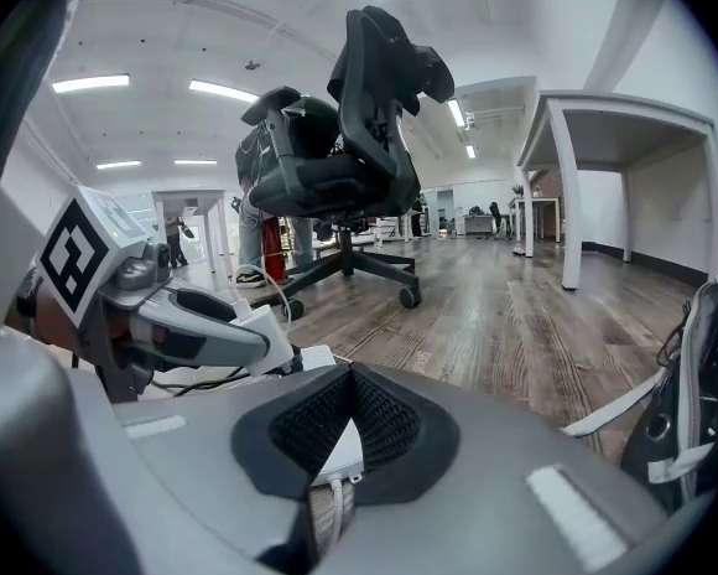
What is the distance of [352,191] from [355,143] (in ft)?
0.44

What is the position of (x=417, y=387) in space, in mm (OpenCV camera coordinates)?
(28, 47, 81)

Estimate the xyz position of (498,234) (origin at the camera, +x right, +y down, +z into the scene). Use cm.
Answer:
(301.2, -108.8, 338.1)

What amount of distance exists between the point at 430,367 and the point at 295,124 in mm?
841

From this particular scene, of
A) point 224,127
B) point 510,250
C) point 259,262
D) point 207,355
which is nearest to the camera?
point 207,355

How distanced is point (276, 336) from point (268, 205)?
24.78 inches

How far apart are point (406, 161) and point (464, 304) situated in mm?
480

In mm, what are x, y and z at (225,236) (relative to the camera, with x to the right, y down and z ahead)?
(-1156, -432, 1366)

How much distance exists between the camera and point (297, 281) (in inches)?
22.20

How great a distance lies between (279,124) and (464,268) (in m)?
1.14

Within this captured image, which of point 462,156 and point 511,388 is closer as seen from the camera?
point 511,388

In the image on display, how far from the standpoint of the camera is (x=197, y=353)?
0.10m

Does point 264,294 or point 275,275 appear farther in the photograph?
point 275,275

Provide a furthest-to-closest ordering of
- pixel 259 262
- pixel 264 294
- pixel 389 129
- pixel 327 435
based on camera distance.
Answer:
1. pixel 259 262
2. pixel 264 294
3. pixel 389 129
4. pixel 327 435

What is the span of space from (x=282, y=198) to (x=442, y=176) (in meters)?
5.43

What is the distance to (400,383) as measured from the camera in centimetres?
8.5

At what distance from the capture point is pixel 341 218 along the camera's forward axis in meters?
0.67

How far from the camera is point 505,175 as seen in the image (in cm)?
375.7

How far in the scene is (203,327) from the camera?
0.11 metres

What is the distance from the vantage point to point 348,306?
0.62 meters

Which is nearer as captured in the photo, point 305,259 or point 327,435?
point 327,435

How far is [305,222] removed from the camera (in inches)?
45.98

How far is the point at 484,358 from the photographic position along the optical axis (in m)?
0.30
